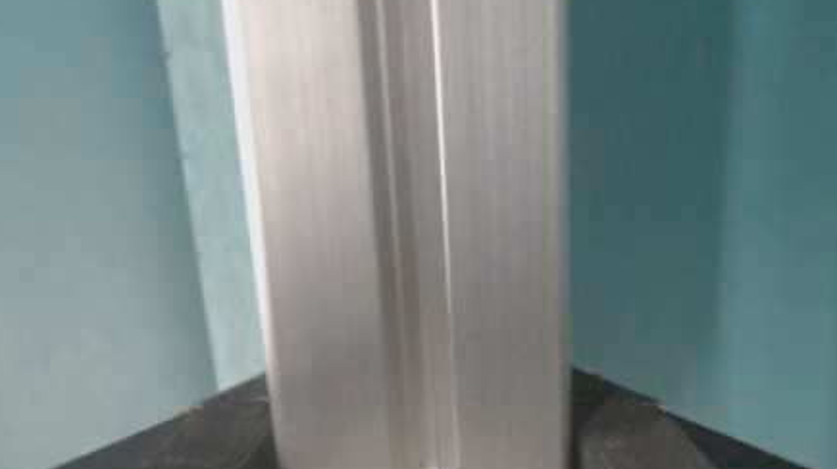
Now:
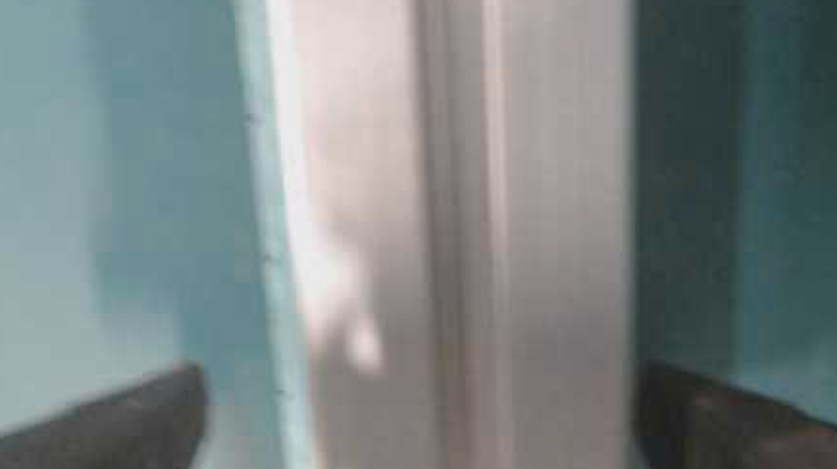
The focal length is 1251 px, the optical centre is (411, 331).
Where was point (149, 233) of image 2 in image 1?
[95, 140]
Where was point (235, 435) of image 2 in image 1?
[164, 286]
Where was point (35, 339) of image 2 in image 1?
[14, 218]
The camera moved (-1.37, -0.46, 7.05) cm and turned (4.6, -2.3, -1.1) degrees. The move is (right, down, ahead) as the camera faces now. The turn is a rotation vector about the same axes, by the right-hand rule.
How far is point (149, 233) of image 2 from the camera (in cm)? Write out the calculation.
Same point in image 1: (95, 140)
Lens distortion: small
With the camera's turn undone = (95, 140) rotated by (-4.6, 2.3, 1.1) degrees = (153, 238)
Parallax in y = 238 − 233 = 5 px, too small to triangulate
Depth ≈ 17.1 cm
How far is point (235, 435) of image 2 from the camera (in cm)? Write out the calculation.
Same point in image 1: (164, 286)
Lens distortion: small
With the camera's turn undone = (164, 286) rotated by (-4.6, 2.3, 1.1) degrees = (216, 382)
Parallax in y = 382 − 435 = -53 px
Pixels from centre = 382 − 331 = 51 px
Depth = (focal length × move down − pixels from centre × move ahead) / parallax = (1251 × (-0.46) − 51 × 7.05) / (-53) = (-575.46 − 359.55) / (-53) = -935.01 / (-53) = 17.6 cm
